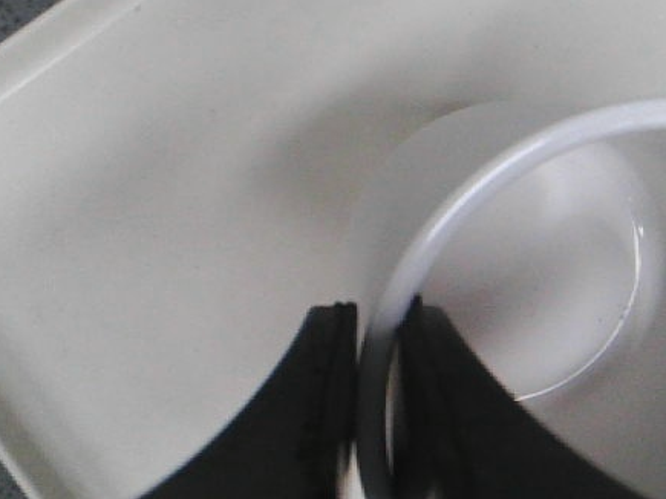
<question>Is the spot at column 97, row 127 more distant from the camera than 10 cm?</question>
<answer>yes</answer>
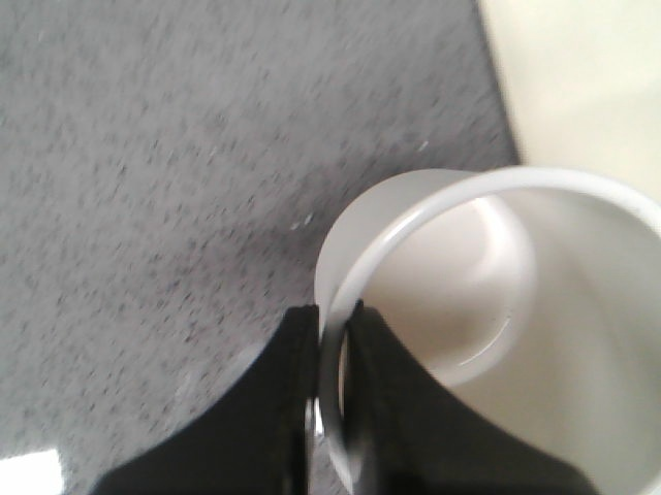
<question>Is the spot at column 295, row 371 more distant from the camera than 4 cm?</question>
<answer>yes</answer>
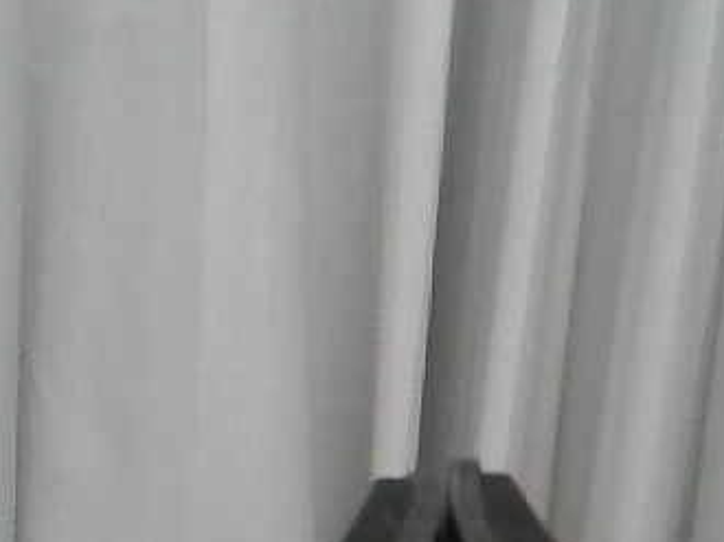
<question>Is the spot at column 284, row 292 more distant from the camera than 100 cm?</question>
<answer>no</answer>
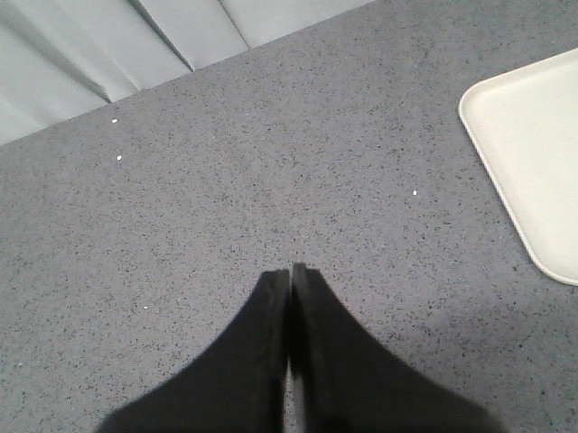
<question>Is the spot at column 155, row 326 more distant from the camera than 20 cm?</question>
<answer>yes</answer>
